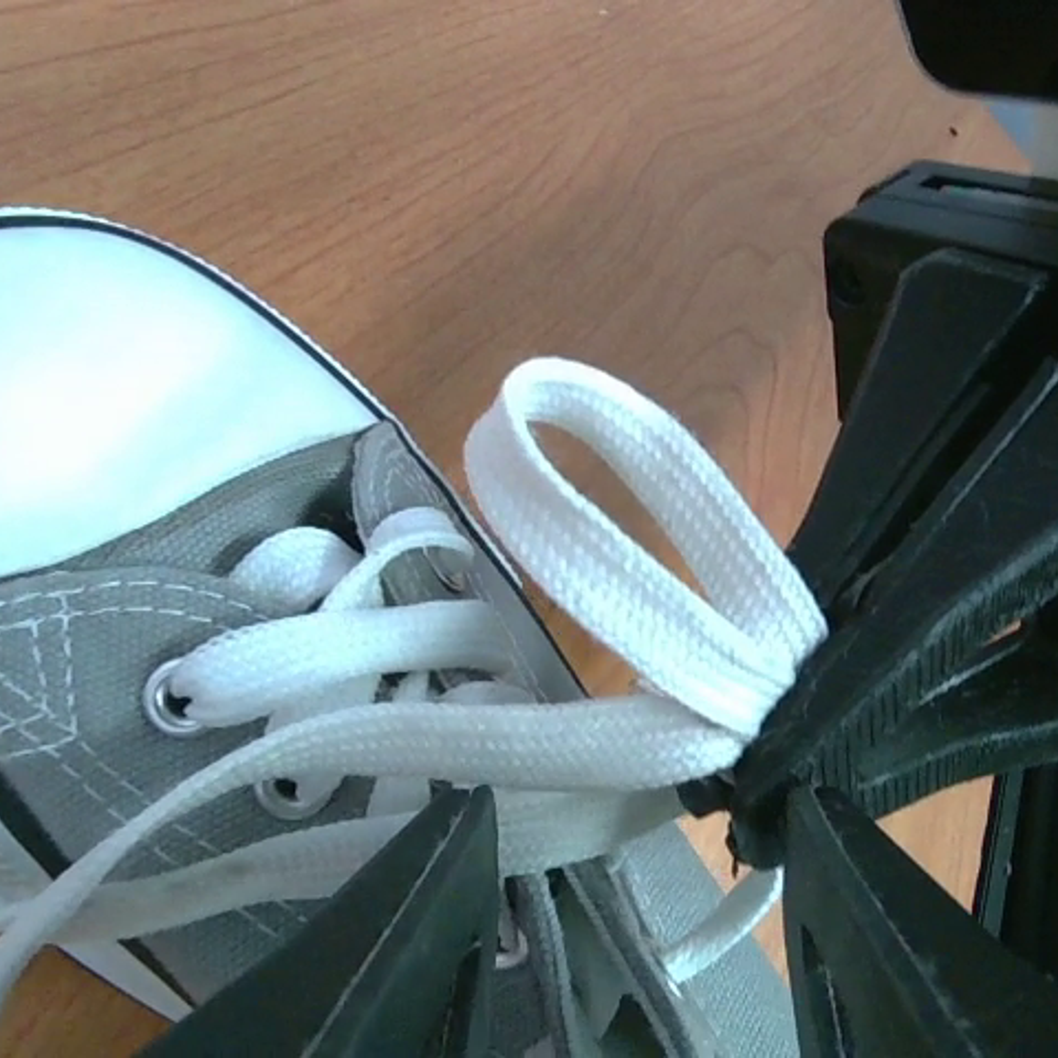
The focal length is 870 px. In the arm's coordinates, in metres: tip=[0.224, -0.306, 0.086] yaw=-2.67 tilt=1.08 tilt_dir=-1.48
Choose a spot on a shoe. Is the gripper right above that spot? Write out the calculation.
Shoe: at (236, 629)
Spot straight below the gripper: (592, 858)
Gap right in the image ≈ -0.042 m
Gap up in the image ≈ 0.025 m
Image right, in the arm's axes = (cos(yaw), sin(yaw)) = (cos(-2.67), sin(-2.67)) = (-0.891, -0.454)
Image up, in the arm's axes = (-sin(yaw), cos(yaw)) = (0.454, -0.891)
Move = gap right × image right + gap up × image up = -0.042 × (-0.891, -0.454) + 0.025 × (0.454, -0.891) = (0.049, -0.003) m
New position = tip + move = (0.224, -0.306) + (0.049, -0.003) = (0.273, -0.309) m
Length of the move = √(0.049² + (-0.003)²) = 0.049 m
Lined up (within 0.02 m)? 0.049 ≥ 0.02, so no
